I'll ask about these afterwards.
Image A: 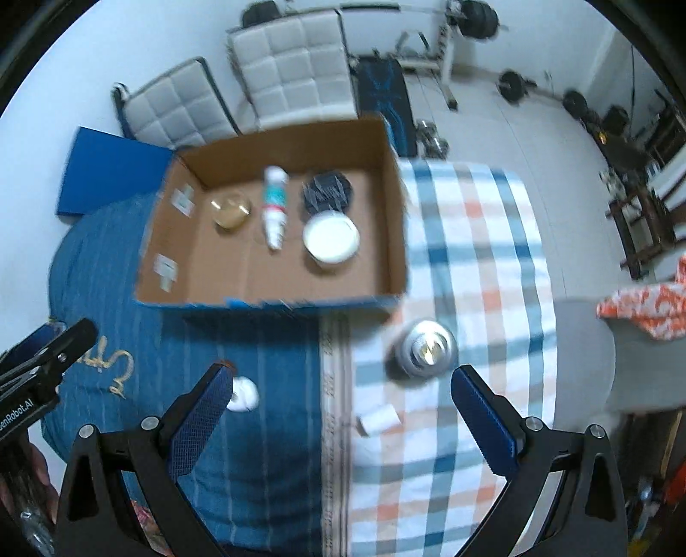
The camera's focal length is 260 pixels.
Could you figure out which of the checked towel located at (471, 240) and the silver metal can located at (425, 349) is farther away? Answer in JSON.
{"estimate": "checked towel"}

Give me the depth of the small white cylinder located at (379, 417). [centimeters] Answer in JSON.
{"estimate_cm": 29.1}

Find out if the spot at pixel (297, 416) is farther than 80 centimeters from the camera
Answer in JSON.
{"estimate": false}

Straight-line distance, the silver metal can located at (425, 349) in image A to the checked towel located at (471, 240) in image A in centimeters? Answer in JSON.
{"estimate_cm": 18.8}

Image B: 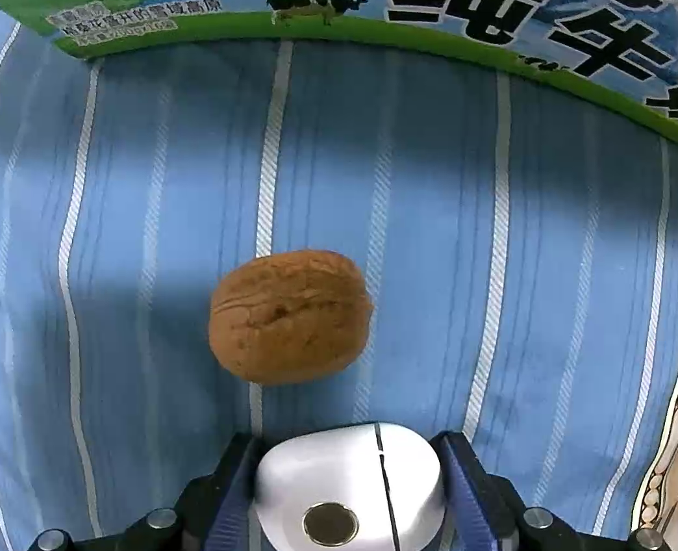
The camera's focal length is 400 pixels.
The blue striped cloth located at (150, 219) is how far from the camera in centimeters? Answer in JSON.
{"estimate_cm": 10.9}

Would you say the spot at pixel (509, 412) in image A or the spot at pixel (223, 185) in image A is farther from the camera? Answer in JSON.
{"estimate": "spot at pixel (223, 185) in image A"}

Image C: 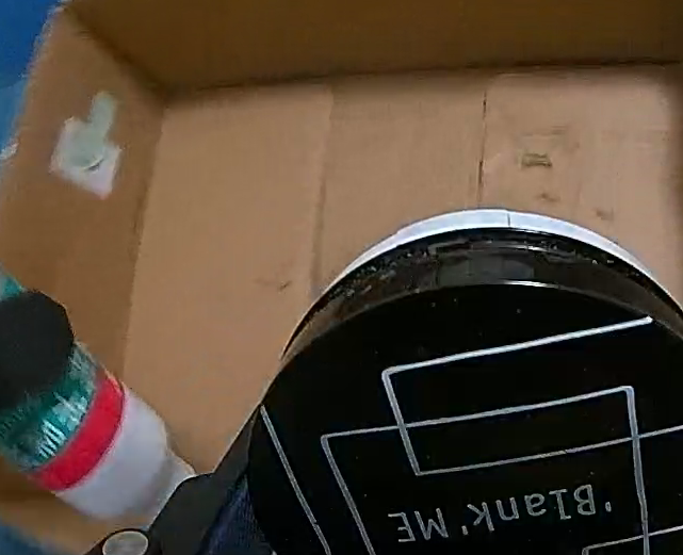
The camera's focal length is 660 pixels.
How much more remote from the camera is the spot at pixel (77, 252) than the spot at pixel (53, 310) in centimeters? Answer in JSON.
{"estimate_cm": 21.2}

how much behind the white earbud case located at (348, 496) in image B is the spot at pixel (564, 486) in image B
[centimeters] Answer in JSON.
{"estimate_cm": 2.5}

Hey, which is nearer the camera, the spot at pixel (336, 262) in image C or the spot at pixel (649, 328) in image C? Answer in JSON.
{"estimate": "spot at pixel (649, 328) in image C"}

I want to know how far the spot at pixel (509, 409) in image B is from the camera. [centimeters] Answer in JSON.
{"estimate_cm": 11.5}

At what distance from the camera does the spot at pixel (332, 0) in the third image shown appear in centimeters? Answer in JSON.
{"estimate_cm": 28.8}

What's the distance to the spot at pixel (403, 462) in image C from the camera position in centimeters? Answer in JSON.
{"estimate_cm": 9.7}

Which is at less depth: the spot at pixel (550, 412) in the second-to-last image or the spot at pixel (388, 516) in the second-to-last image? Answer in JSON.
{"estimate": "spot at pixel (388, 516) in the second-to-last image"}

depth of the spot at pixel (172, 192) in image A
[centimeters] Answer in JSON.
{"estimate_cm": 34.2}

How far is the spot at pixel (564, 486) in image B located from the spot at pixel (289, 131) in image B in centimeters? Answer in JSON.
{"estimate_cm": 15.5}

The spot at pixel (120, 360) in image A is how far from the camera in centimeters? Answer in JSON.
{"estimate_cm": 37.2}

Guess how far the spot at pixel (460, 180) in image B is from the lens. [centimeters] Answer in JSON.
{"estimate_cm": 11.1}

